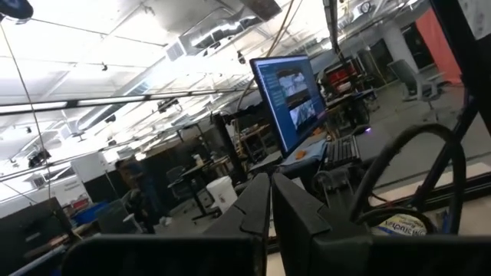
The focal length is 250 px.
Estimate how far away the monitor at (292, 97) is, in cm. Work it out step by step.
Actual span: about 41.8 cm
Opposite edges: (278, 56), (306, 137)
Span in pixels = sqrt((306 - 278)^2 + (137 - 56)^2) = 86 px
Distance = focal length * actual span / span in pixels = 250 * 41.8 / 86 = 121.5 cm
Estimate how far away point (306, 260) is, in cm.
6.2
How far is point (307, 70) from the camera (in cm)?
147.1
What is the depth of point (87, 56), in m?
3.324
